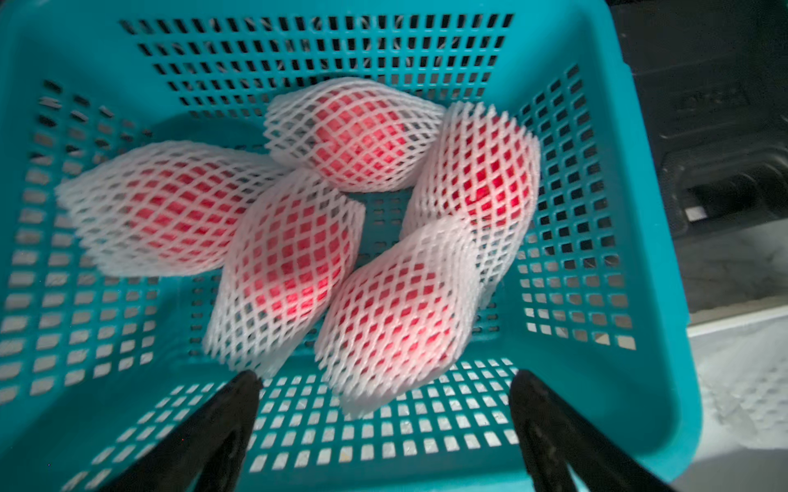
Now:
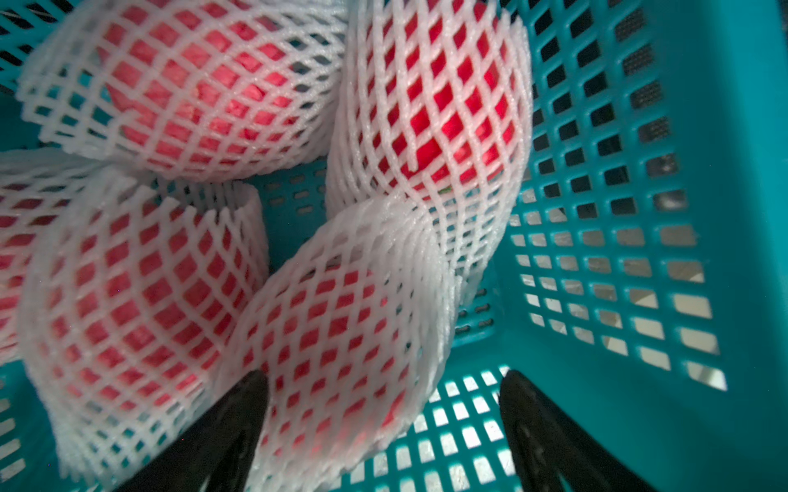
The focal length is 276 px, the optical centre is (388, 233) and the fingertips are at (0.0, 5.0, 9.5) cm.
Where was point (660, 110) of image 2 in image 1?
[603, 194]
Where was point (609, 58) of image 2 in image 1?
[580, 165]
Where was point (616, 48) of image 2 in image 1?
[583, 161]
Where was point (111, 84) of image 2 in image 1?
[323, 128]
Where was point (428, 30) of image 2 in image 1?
[491, 133]
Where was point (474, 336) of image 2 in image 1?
[484, 336]
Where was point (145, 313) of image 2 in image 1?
[295, 254]
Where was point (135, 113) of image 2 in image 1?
[330, 143]
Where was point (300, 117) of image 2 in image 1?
[405, 162]
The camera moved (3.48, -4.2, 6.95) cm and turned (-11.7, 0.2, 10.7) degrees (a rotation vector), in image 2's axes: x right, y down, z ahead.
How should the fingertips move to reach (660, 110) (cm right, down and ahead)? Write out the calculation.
Match in image 1: (603, 194)
Lens distortion: small
With the camera's turn undone = (603, 194) rotated by (11.7, -0.2, -10.7) degrees = (599, 92)
Disparity in x = 599 - 660 = -61 px
Pixels from centre = 599 - 388 = 211 px
Depth = (focal length * move right - pixels from centre * move ahead) / disparity = (276 * 3.48 - 211 * 6.95) / (-61) = (960.48 - 1466.45) / (-61) = -505.97 / (-61) = 8.3 cm
Right of the camera ~ 8.2 cm
Down from the camera ~ -3.5 cm
From the fingertips = (right, down, depth) - fingertips = (8.2, -3.5, 8.3) - (0.0, 5.0, 9.5) = (8.2, -8.5, -1.2) cm
Would closing now pinch that exact spot? no
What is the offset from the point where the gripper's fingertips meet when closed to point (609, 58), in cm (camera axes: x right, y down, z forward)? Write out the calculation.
Match in image 1: (580, 165)
Lens distortion: small
With the camera's turn undone = (580, 165) rotated by (11.7, -0.2, -10.7) degrees = (573, 63)
Disparity in x = 573 - 609 = -36 px
Pixels from centre = 573 - 388 = 185 px
Depth = (focal length * move right - pixels from centre * move ahead) / disparity = (276 * 3.48 - 185 * 6.95) / (-36) = (960.48 - 1285.75) / (-36) = -325.27 / (-36) = 9.0 cm
Right of the camera ~ 7.3 cm
Down from the camera ~ -5.3 cm
From the fingertips = (right, down, depth) - fingertips = (7.3, -5.3, 9.0) - (0.0, 5.0, 9.5) = (7.3, -10.3, -0.5) cm
Would closing now pinch that exact spot? no
